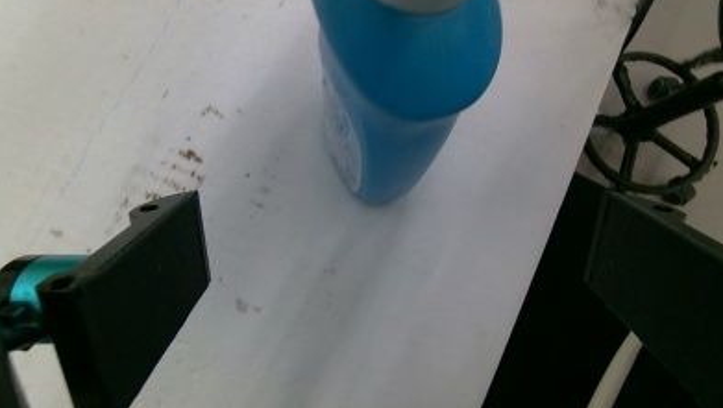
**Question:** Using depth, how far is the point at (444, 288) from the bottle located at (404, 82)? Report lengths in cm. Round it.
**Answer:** Just about 18 centimeters.

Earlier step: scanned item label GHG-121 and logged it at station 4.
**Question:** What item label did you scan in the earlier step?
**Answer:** The item label I scanned was GHG-121.

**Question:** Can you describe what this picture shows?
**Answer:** A blue bottle stands on a white, speckled surface between two black gripper jaws, with a dark wheel-shaped base visible beyond the surface's edge.

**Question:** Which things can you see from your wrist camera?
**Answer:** I can see a blue bottle, a white surface with brown specks, two black gripper jaws, a dark wheel-shaped base and a pale cable-like strip.

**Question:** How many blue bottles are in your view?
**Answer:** There is one blue bottle in view.

